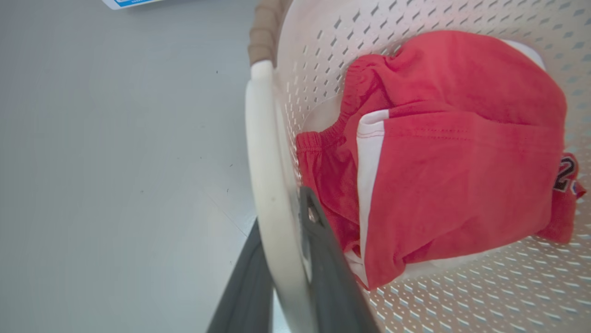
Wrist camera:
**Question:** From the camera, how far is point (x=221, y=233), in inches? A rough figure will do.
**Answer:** Approximately 11 in.

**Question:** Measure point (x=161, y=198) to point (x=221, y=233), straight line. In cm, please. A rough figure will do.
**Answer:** Roughly 9 cm.

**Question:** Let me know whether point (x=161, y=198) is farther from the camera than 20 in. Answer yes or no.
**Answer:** No.

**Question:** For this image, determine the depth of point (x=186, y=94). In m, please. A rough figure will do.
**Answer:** Depth: 0.29 m.

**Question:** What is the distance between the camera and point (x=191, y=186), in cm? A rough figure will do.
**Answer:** Roughly 29 cm.

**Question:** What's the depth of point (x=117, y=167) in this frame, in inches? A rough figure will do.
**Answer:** That's 11 in.

